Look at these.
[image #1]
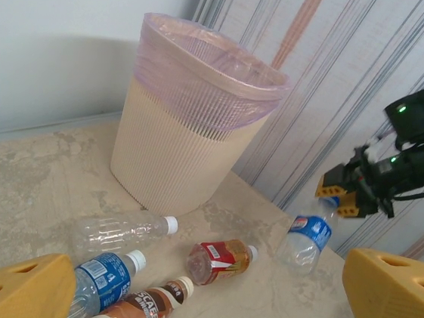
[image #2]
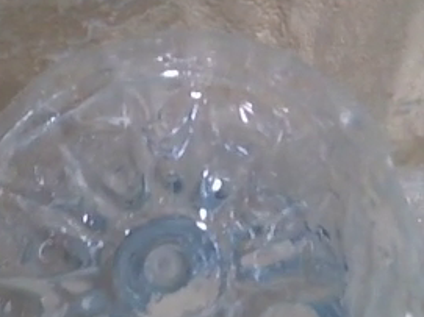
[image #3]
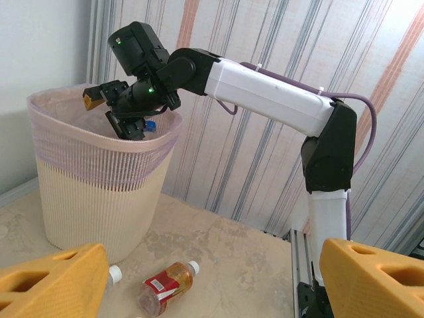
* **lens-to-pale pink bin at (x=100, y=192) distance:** 0.441 metres
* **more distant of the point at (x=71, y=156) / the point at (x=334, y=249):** The point at (x=71, y=156)
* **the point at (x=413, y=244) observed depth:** 0.730 metres
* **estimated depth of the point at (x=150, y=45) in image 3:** 0.390 metres
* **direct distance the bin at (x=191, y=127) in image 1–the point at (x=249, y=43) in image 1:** 0.436 metres
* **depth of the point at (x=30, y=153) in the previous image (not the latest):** 0.081 metres
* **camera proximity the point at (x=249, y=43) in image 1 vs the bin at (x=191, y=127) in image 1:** The bin at (x=191, y=127) in image 1
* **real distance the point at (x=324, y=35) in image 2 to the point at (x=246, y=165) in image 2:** 0.041 metres
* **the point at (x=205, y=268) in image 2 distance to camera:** 0.081 metres
